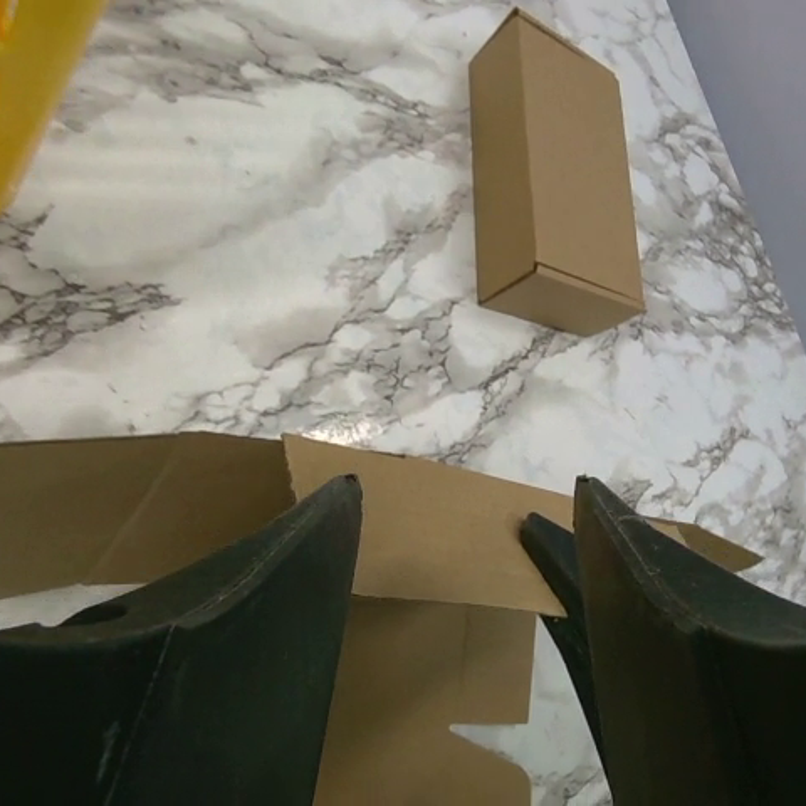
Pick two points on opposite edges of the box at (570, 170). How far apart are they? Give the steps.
Real size ≈ 10.5 cm
Endpoints: (473, 180), (629, 165)
Size in pixels = √((629 - 473)² + (180 - 165)²) = 157 px
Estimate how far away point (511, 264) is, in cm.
36.8
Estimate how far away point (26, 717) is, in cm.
4.8
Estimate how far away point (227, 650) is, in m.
0.076
